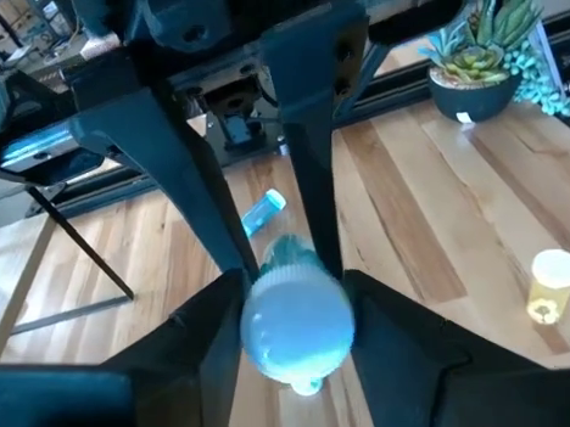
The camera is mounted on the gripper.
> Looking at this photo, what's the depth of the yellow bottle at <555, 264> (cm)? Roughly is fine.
That's 26 cm.
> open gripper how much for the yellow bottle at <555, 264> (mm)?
Probably around 26 mm.
